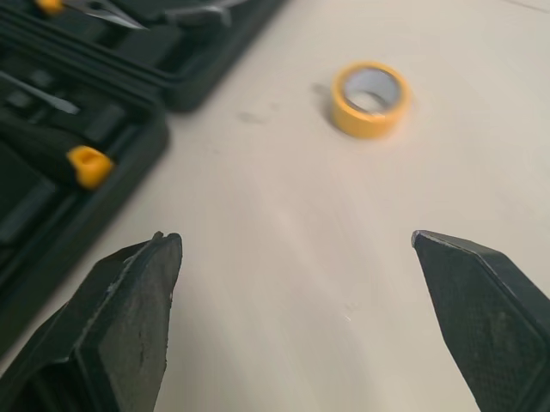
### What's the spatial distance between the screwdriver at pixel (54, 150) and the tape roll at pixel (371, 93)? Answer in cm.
18.9

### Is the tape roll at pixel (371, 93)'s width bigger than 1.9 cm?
Yes

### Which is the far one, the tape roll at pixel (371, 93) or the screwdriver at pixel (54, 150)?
tape roll

